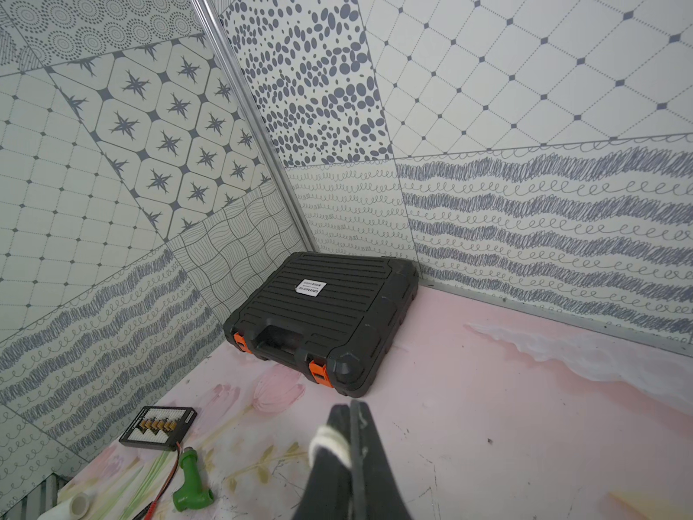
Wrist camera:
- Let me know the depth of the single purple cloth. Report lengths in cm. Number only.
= Not in this picture.
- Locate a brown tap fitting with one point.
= Can't see any brown tap fitting.
